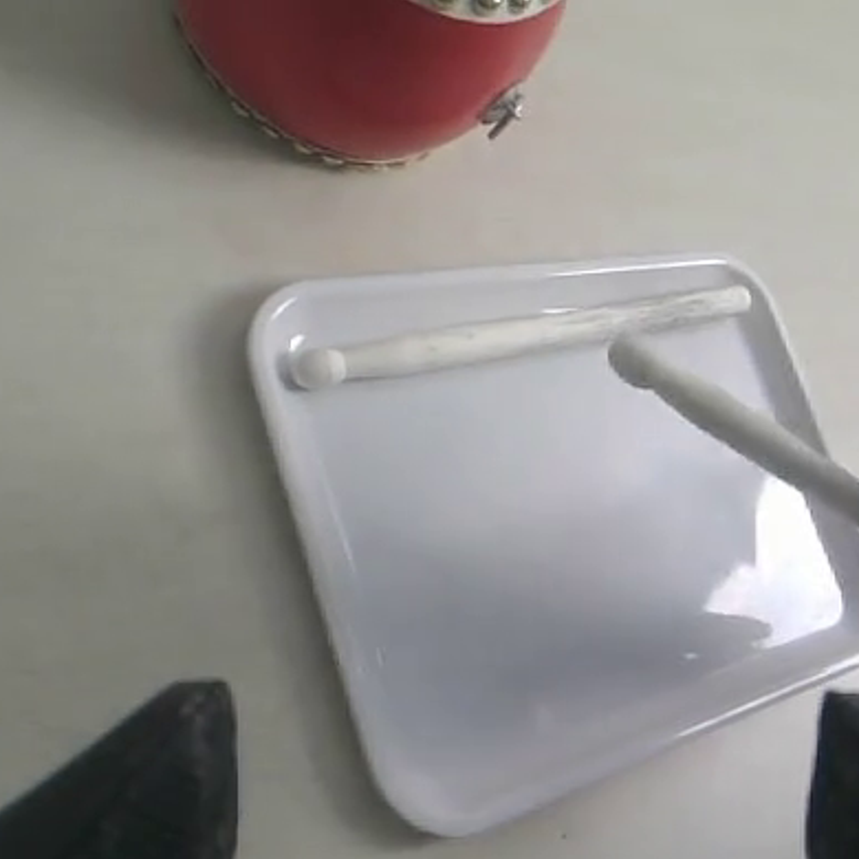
- Would turning the camera left swing it toward or away from the tray at (562,584)?
- away from
- Hit the tray at (562,584) sideways toward the farthest side edge of the frame. Which way is that, right or left?
- left
